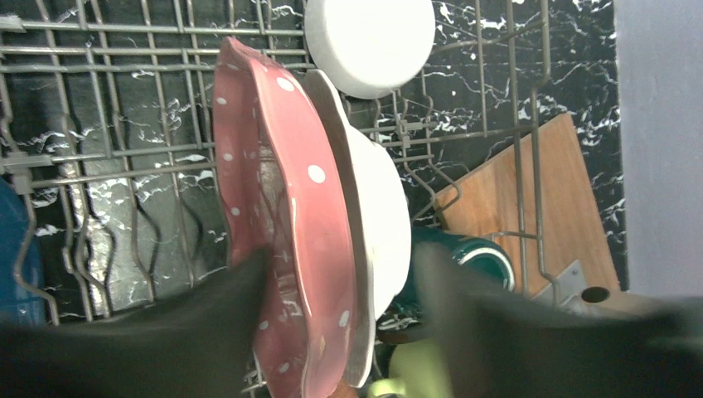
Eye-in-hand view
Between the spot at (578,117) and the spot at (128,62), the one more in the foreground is the spot at (128,62).
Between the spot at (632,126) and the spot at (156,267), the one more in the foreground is the spot at (156,267).
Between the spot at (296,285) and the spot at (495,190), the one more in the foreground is the spot at (296,285).
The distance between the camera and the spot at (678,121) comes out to 44.7cm.
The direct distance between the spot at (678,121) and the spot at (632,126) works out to 4.9cm.
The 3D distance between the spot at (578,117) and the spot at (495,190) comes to 18.1cm.
